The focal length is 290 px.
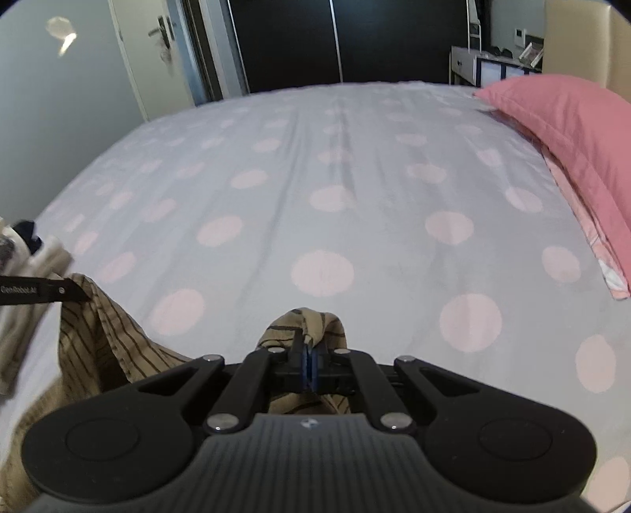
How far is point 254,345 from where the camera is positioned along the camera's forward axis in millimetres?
283

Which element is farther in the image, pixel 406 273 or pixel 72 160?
pixel 72 160

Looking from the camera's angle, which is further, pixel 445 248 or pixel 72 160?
pixel 72 160

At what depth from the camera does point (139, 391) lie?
63 mm

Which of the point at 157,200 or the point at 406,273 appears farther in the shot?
the point at 157,200

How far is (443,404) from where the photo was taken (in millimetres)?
59

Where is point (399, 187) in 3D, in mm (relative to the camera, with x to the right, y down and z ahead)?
(137, -115, 424)

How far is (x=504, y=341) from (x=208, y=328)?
1.001 ft

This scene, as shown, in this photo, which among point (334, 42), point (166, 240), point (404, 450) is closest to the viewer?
point (404, 450)

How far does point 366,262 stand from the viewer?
0.334 meters

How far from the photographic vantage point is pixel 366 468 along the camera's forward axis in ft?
0.142

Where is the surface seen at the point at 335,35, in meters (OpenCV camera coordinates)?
(0.147, -1.219, 1.253)

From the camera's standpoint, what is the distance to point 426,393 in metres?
0.066

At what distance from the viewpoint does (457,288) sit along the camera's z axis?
0.291 meters

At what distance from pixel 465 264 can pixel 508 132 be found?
0.484 m

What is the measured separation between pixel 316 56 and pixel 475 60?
0.870m

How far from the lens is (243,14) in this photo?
120.5cm

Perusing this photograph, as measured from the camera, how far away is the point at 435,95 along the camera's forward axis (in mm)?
743

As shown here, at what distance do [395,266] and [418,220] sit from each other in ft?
0.291

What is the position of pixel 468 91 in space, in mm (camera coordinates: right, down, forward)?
(540, -578, 775)

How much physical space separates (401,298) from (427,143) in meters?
0.375

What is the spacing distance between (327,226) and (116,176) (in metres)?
0.642

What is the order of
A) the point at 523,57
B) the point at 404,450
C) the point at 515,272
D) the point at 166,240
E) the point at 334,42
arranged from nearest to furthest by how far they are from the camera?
the point at 404,450 < the point at 515,272 < the point at 166,240 < the point at 523,57 < the point at 334,42
